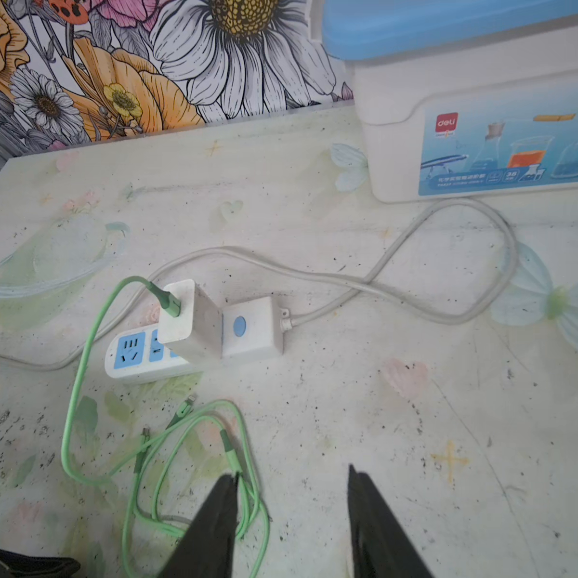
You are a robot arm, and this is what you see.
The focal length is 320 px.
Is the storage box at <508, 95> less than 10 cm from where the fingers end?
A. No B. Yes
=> A.
